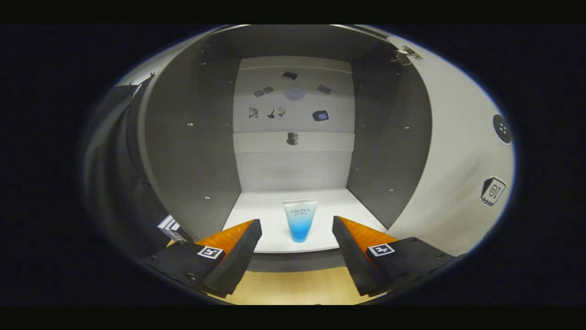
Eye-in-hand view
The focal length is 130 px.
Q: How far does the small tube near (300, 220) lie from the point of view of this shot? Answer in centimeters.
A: Depth: 23.6 cm.
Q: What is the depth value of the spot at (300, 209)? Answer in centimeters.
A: Somewhere near 23.5 cm.
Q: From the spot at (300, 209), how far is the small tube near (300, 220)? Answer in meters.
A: Around 0.025 m, point to point.
